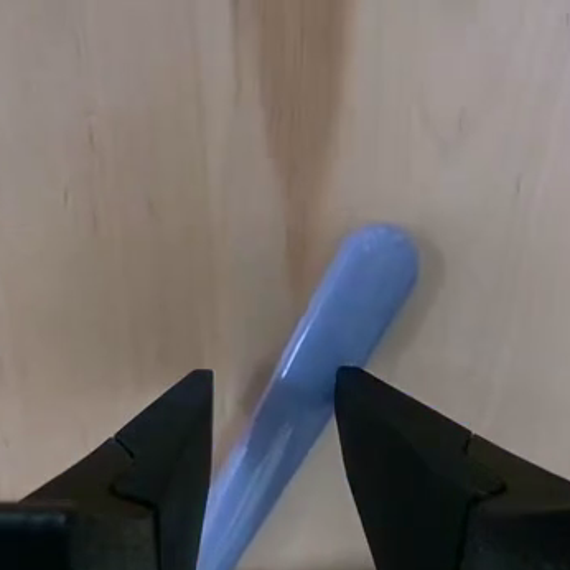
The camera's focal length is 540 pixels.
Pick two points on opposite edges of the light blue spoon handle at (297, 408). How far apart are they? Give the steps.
Real size ≈ 1.5 cm
Edges: (267, 391), (323, 424)
Apparent size = √((323 - 267)² + (424 - 391)²) = 65 px
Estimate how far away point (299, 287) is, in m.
0.116
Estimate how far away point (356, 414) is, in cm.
9.2
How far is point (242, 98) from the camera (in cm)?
10.4
